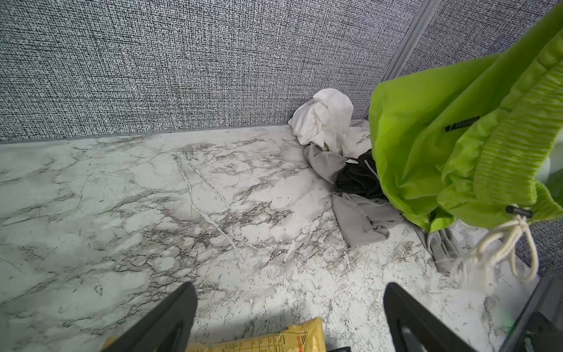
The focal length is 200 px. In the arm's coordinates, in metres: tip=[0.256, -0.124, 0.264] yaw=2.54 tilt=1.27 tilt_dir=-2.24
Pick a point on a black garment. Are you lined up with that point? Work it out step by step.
Black garment: pixel (356, 179)
Going straight down, the gripper lands: below the picture
Error right in the picture ≈ 0.206 m
Error up in the picture ≈ 0.288 m
Picture right, in the arm's axes = (cos(yaw), sin(yaw)) = (cos(2.54), sin(2.54)) = (-0.824, 0.566)
Picture up, in the arm's axes = (-sin(yaw), cos(yaw)) = (-0.566, -0.824)
Move = error right * picture right + error up * picture up = 0.206 * (-0.824, 0.566) + 0.288 * (-0.566, -0.824) = (-0.333, -0.121) m
New position = tip + move = (0.256, -0.124) + (-0.333, -0.121) = (-0.077, -0.245) m
Length of the move = sqrt((-0.333)^2 + (-0.121)^2) = 0.354 m
Lined up (within 0.02 m)? 0.354 >= 0.02, so no
